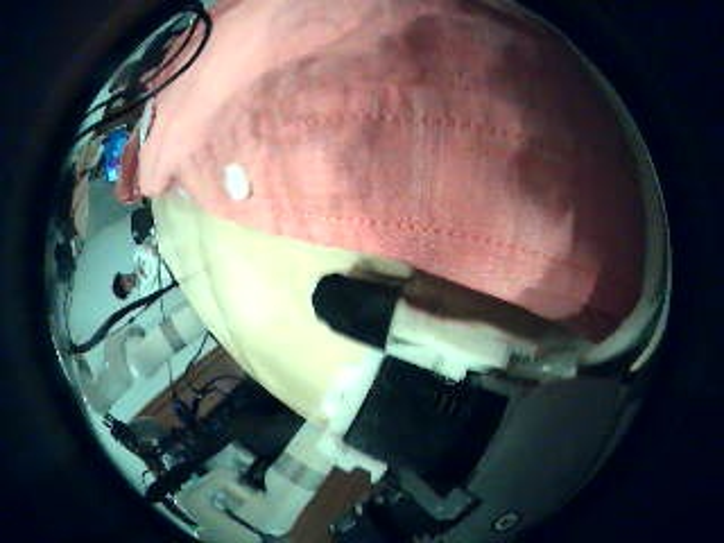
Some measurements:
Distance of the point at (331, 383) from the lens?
10.6 centimeters.
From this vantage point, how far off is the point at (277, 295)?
8.8 centimeters.
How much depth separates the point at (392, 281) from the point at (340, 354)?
3.0 centimeters.
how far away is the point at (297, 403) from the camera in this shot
19.3 centimeters.
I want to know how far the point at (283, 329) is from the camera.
10.1 centimeters.
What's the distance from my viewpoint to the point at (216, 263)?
11.8 centimeters.
